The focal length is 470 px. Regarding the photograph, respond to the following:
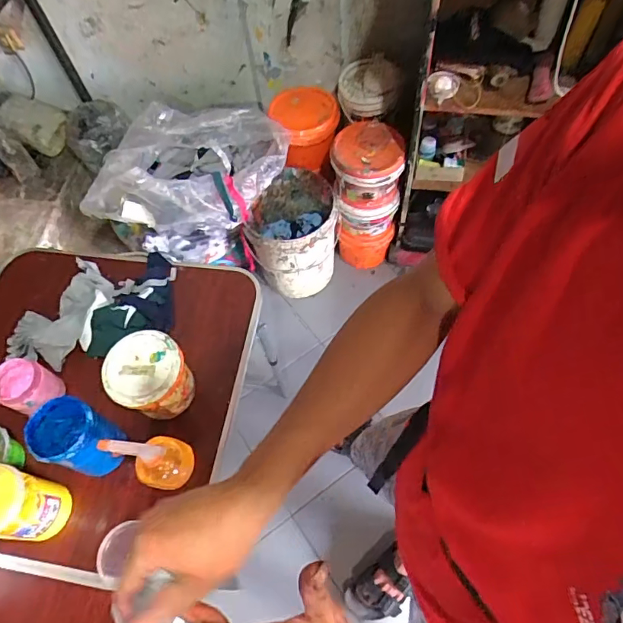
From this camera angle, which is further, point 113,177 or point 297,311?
point 297,311

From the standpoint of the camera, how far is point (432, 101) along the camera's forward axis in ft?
3.895

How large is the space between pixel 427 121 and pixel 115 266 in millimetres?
971

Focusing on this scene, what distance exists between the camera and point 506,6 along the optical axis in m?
1.221

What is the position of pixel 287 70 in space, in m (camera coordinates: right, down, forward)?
(-0.076, -0.765, 1.487)

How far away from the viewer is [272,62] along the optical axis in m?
1.459

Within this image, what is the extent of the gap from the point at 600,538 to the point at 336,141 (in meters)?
1.258

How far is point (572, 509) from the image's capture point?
0.271 meters

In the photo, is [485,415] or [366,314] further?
[366,314]

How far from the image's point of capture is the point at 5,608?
720 millimetres

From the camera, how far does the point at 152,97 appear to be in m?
1.811

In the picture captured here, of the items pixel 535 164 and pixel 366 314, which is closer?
pixel 535 164

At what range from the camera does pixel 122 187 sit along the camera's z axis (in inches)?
50.27

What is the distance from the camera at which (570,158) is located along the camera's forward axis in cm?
25.7

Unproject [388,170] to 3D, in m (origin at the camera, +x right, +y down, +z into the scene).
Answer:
(0.222, -0.405, 1.345)

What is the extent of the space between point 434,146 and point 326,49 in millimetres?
441

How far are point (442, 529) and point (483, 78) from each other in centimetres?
113.6

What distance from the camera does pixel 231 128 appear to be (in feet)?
4.669

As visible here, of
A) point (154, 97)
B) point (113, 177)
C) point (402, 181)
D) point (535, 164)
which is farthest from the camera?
point (154, 97)

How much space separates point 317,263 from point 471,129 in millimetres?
639

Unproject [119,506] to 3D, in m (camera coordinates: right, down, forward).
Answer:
(-0.347, 0.353, 0.849)

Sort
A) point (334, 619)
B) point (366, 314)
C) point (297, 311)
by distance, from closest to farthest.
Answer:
point (334, 619) → point (366, 314) → point (297, 311)

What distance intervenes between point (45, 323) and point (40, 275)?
0.187 meters
